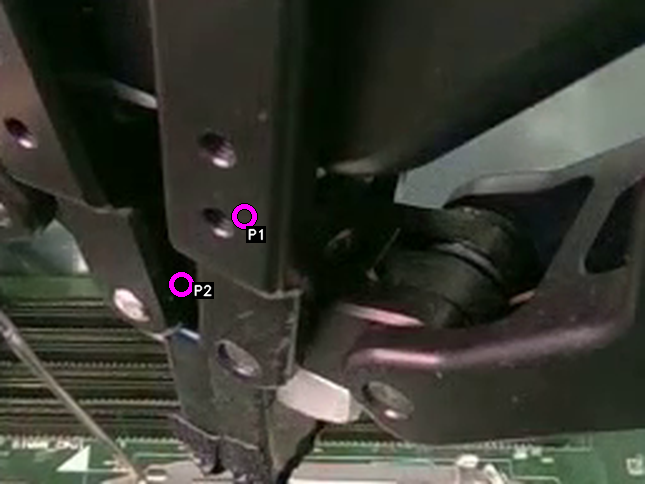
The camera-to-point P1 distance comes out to 9.0 cm.
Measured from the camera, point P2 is 12.1 cm away.
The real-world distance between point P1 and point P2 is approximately 3.4 cm.
